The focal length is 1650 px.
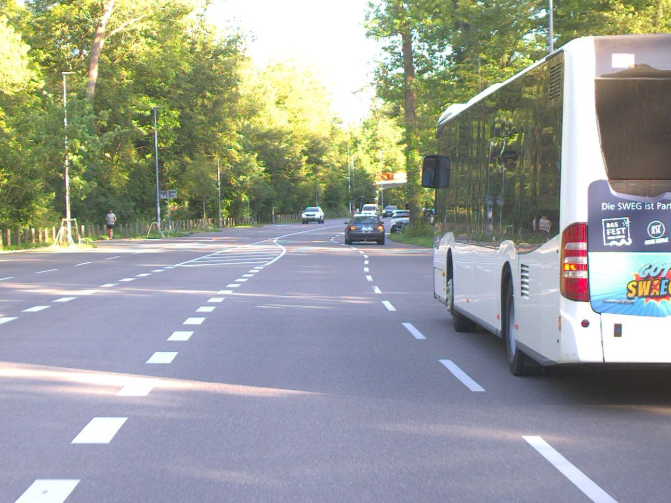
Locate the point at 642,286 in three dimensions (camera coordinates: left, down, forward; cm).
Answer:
(-216, 24, 1162)

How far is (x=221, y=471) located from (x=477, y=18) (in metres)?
67.9

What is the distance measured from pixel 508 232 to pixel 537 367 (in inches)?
85.8

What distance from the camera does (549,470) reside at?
32.6ft

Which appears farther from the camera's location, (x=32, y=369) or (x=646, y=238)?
(x=32, y=369)

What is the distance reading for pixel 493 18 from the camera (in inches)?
3027

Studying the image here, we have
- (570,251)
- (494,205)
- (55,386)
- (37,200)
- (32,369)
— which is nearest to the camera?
(570,251)

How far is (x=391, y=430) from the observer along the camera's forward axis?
1175 cm

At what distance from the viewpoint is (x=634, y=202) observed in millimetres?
11587

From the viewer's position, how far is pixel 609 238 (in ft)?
38.3

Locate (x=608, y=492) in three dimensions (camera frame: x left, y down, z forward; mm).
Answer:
(-1519, 1333, 9220)

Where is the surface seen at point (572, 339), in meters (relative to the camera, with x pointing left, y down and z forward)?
(-1.80, 0.66, 12.57)

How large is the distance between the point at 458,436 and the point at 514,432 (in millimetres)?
556

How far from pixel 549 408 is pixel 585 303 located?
1.50 meters

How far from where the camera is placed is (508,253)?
1649 centimetres

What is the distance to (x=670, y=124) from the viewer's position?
38.1 ft

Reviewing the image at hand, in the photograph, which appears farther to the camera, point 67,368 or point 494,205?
point 494,205

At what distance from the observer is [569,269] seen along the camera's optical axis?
41.6 ft

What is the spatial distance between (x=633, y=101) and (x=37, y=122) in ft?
221

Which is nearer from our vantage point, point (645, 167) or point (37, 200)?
point (645, 167)

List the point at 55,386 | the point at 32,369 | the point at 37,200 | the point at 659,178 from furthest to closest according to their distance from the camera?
the point at 37,200 → the point at 32,369 → the point at 55,386 → the point at 659,178

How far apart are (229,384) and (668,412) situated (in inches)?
157

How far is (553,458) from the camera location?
1043 cm
